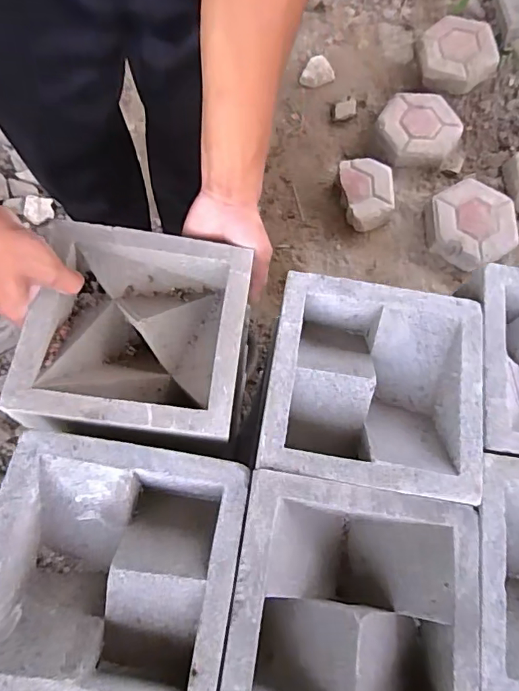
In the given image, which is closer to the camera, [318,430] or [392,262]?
[318,430]

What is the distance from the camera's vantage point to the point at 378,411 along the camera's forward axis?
486mm

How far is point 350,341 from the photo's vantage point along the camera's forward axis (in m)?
0.541

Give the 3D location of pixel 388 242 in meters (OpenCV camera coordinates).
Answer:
(0.309, -0.245, 1.207)

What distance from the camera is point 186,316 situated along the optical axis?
1.715ft

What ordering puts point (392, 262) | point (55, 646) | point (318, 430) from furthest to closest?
point (392, 262), point (318, 430), point (55, 646)

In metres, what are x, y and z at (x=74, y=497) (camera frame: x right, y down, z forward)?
(-0.159, 0.131, 0.427)

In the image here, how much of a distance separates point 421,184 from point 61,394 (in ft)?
3.568

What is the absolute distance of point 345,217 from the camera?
1229 millimetres

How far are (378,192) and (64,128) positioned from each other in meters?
0.772

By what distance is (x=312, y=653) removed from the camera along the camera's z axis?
39.5 cm

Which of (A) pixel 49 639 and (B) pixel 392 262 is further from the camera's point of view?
(B) pixel 392 262

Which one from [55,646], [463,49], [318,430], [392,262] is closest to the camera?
[55,646]

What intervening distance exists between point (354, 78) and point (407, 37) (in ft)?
0.634

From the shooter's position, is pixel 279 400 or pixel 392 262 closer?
pixel 279 400

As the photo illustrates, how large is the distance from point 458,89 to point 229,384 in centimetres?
128.8

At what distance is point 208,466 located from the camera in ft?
1.413

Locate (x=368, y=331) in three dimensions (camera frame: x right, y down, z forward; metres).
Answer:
(0.118, -0.015, 0.536)

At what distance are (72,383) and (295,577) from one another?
263mm

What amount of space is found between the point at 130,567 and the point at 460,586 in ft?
0.894

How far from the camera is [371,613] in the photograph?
40.2 centimetres

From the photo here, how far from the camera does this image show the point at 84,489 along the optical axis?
424 mm

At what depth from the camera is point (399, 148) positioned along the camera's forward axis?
124.3 cm
